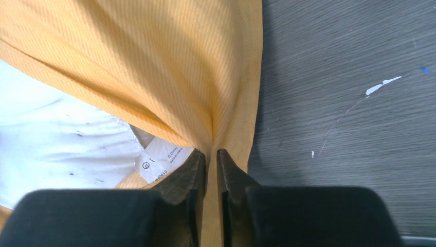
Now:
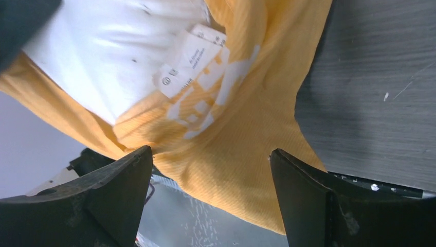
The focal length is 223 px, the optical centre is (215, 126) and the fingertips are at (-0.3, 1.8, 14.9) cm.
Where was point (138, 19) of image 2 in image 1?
[72, 141]
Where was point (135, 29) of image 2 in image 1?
[71, 149]
